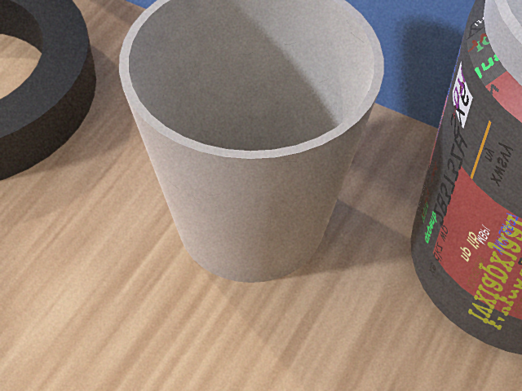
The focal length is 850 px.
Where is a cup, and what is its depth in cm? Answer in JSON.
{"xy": [251, 104], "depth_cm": 33.1}
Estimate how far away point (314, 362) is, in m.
0.302
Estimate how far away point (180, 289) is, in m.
0.320
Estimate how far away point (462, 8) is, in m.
0.319
